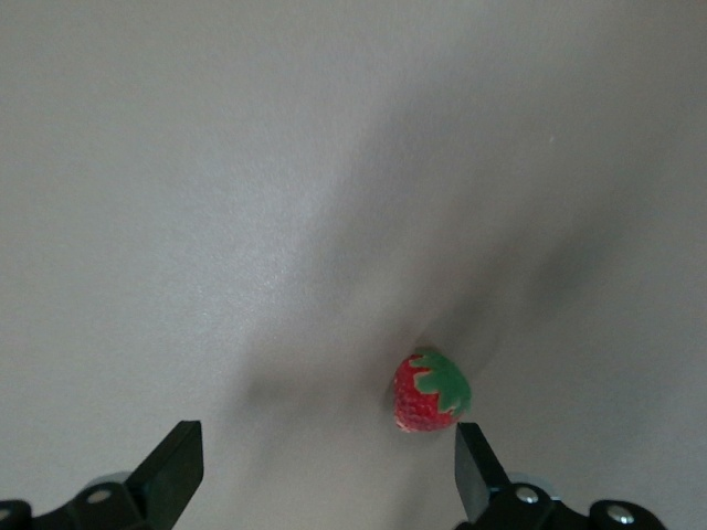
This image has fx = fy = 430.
Q: How much should the claw move across and up or down to aim at the small red strawberry in cm? A rough figure will do. Return JSON. Use signs: + is right and down.
A: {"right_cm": 4, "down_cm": -2}
